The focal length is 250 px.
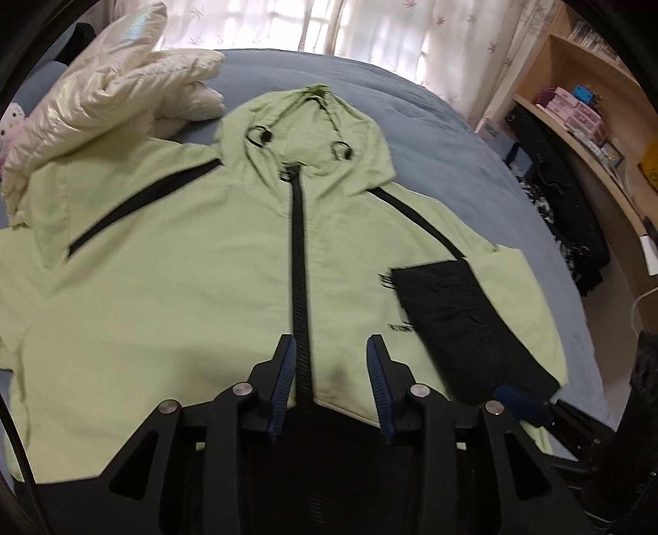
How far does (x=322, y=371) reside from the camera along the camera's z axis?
0.164 meters

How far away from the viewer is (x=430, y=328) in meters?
0.200

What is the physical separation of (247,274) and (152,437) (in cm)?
14.9

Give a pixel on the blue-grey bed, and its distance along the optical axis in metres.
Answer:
[432,124], 0.514 metres

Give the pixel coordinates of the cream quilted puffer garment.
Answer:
(103, 95)

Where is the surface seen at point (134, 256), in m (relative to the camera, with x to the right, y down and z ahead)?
(-0.161, -0.019, 0.166)

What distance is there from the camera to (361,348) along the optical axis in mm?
180

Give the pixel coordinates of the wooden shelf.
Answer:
(584,107)

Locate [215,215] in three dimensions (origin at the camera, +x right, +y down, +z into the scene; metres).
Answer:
(-0.101, -0.057, 0.207)

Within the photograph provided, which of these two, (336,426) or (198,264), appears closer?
(336,426)

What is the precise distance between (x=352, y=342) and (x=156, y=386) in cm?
14.1

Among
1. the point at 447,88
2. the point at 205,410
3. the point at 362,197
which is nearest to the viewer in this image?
the point at 205,410

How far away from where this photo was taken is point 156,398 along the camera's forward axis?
0.392 ft

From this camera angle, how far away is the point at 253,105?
30.1cm

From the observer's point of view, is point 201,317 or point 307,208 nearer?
point 201,317

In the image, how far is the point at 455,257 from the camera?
264 mm

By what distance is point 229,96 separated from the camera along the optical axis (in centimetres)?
34.3

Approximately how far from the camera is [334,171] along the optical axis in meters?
0.277

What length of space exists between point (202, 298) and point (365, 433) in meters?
0.147

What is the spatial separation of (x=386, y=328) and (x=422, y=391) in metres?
0.117
